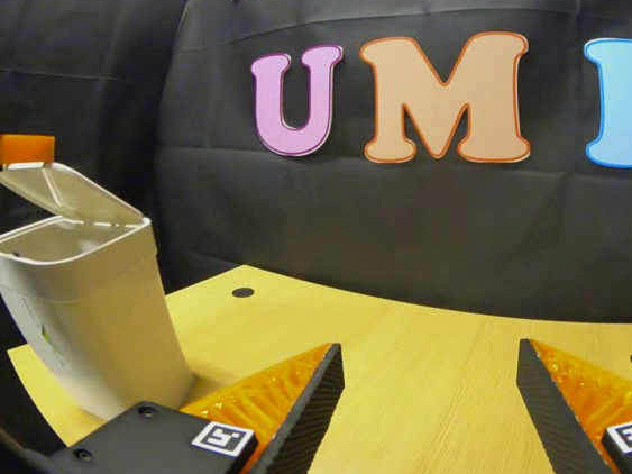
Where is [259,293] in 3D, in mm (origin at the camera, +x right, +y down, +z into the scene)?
(-135, 148, 854)

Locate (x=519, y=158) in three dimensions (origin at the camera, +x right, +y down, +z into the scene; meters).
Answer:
(0.382, -0.171, 0.614)

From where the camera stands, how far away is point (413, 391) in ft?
1.51

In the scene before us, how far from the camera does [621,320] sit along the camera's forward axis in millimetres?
558

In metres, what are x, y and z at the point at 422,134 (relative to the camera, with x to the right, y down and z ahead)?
(0.214, -0.243, 0.715)

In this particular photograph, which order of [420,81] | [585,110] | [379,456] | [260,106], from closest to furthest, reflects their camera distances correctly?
[379,456] < [585,110] < [420,81] < [260,106]

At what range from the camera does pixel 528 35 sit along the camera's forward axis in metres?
0.54

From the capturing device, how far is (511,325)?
61.2 cm

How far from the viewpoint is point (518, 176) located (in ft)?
2.05

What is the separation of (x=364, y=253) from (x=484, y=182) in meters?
0.33

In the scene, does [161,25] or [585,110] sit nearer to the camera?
[585,110]

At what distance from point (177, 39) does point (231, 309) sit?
1.06 meters

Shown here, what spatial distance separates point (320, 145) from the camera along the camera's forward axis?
861 mm

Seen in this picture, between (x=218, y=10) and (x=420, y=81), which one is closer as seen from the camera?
(x=420, y=81)

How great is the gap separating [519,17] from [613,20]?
0.668 feet

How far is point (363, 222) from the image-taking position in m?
0.84

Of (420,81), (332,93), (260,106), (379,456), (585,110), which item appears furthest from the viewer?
(260,106)

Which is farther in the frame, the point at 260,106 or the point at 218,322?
the point at 260,106

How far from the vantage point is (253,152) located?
0.98 m

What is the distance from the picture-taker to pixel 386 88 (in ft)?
2.42

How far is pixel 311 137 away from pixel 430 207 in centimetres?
34.9

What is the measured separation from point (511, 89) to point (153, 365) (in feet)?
2.60

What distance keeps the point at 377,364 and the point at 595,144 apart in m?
0.60
